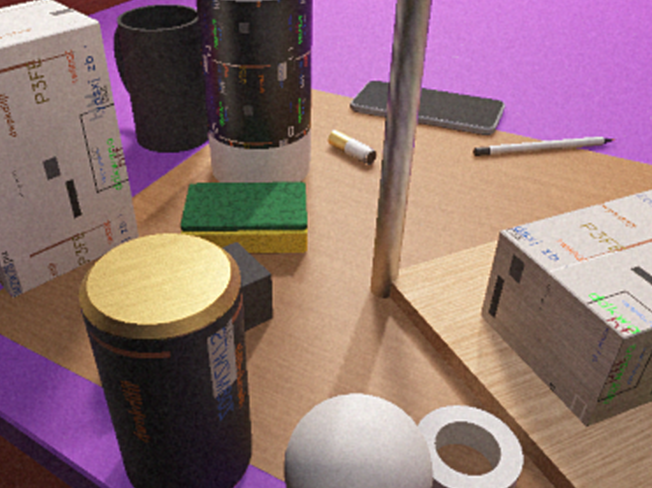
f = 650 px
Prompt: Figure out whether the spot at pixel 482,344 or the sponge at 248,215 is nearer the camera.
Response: For the sponge at 248,215 versus the spot at pixel 482,344, closer to the camera is the spot at pixel 482,344.

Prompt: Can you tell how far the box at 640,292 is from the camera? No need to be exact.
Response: Relative to the camera, the box at 640,292 sits at a depth of 33 cm.

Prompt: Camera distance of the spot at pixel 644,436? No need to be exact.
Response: The camera depth at the spot at pixel 644,436 is 34 cm.

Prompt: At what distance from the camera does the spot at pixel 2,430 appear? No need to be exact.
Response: The range from the camera to the spot at pixel 2,430 is 36 cm.

